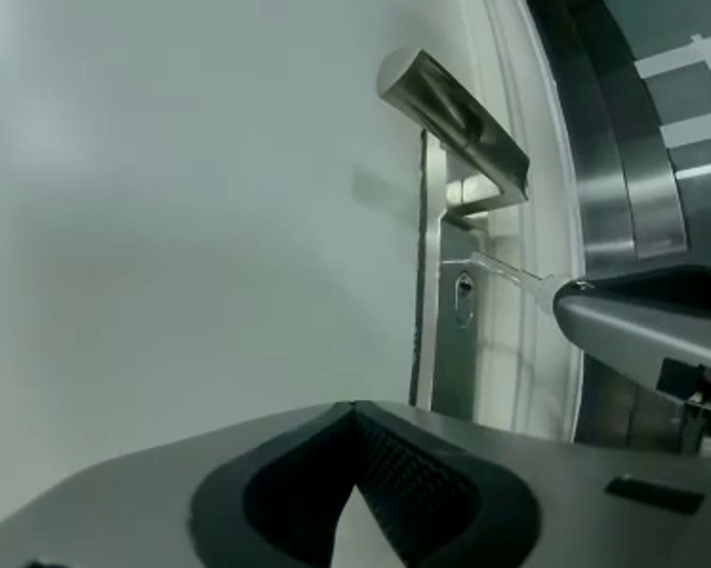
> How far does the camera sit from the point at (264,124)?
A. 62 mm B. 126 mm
B. 126 mm
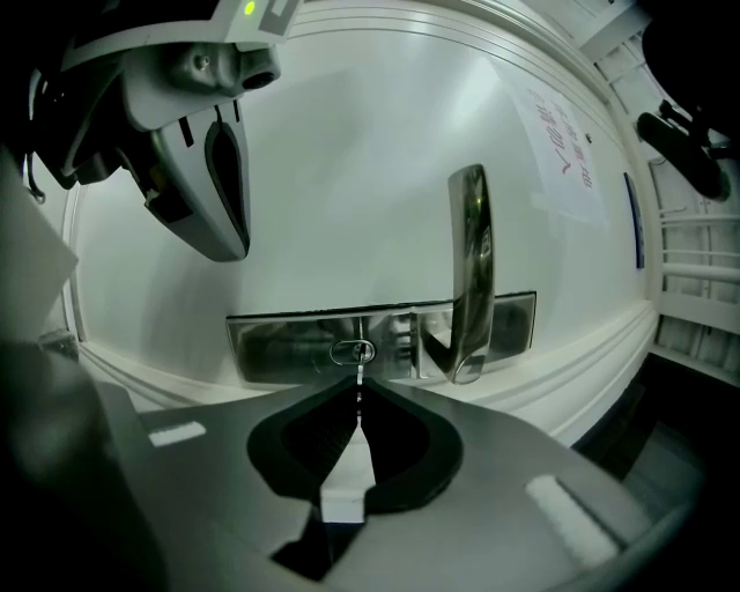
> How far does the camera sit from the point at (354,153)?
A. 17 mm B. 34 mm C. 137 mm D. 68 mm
C. 137 mm
